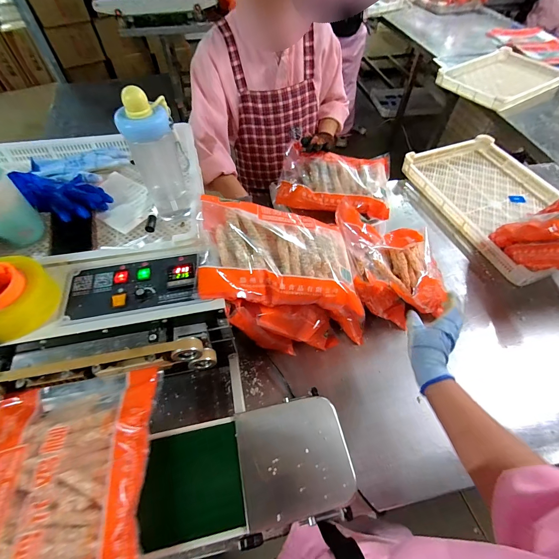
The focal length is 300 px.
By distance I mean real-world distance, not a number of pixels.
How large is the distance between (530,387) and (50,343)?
958 mm

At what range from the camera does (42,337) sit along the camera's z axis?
43.9cm

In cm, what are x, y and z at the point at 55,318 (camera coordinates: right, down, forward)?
(-34.2, 6.0, 45.2)

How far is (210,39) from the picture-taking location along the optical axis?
763 mm

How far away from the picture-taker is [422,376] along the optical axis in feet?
1.625

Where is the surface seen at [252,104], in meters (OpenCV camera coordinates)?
(-0.077, -0.503, 0.849)

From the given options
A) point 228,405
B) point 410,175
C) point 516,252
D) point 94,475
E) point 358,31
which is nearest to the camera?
point 94,475

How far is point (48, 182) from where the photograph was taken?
2.060ft

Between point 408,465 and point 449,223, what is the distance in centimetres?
72.5

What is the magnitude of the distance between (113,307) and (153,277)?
0.251ft

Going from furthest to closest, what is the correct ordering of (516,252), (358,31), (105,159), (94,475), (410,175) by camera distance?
(358,31), (410,175), (516,252), (105,159), (94,475)

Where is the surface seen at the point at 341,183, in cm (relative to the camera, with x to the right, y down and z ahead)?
(16.7, -25.5, 78.7)

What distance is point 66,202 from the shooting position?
23.76 inches

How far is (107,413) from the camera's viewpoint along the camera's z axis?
430 mm

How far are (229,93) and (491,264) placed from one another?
2.930 feet

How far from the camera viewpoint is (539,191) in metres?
1.007

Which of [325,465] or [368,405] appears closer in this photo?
[325,465]

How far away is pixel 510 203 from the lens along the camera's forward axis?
0.985 metres

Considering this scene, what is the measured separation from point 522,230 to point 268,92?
2.554ft

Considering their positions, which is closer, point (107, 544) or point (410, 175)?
point (107, 544)

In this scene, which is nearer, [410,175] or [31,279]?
[31,279]

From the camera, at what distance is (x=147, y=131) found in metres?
0.479

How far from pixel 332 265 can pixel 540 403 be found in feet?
1.915
